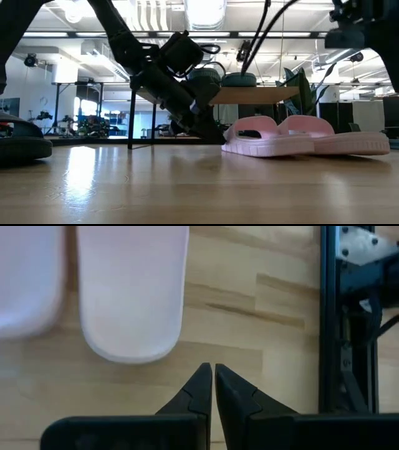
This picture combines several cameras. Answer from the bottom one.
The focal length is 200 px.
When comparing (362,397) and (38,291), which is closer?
(38,291)

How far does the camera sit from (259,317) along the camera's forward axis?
0.225 meters

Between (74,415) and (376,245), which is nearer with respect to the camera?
(74,415)

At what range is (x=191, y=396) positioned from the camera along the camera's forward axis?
68 millimetres

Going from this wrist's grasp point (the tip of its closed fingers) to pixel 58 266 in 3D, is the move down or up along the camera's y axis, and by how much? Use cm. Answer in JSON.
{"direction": "up", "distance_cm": 7.7}

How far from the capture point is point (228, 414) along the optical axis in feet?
0.264

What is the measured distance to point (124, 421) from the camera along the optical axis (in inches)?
1.35

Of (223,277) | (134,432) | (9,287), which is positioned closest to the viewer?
(134,432)

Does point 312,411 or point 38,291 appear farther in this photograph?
point 312,411

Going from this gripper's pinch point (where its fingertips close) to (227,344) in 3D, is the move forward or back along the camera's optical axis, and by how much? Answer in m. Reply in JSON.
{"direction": "forward", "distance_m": 0.101}

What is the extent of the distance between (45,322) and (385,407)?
16.11 inches

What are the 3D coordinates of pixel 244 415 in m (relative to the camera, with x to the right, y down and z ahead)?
(0.014, 0.024, 0.063)

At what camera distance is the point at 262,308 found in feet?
0.745

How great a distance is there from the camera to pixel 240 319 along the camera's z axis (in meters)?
0.217

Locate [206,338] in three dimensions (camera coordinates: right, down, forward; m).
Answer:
(0.007, 0.000, 0.203)

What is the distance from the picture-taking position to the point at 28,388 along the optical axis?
0.153 m

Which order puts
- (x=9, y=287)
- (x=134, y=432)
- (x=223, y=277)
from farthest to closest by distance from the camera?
(x=223, y=277)
(x=9, y=287)
(x=134, y=432)

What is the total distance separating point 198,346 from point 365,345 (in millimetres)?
214

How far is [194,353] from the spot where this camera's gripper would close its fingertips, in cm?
9.0

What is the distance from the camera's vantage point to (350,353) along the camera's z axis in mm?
244

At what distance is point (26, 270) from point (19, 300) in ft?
0.078

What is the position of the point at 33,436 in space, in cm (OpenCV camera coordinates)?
(-12.6, 7.5, 15.2)

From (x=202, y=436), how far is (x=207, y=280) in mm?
189

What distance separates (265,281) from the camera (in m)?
0.231

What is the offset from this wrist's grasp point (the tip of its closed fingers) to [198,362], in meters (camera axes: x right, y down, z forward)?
(-0.012, 0.005, 0.089)

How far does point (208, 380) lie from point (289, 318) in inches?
7.52

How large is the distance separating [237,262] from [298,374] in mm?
146
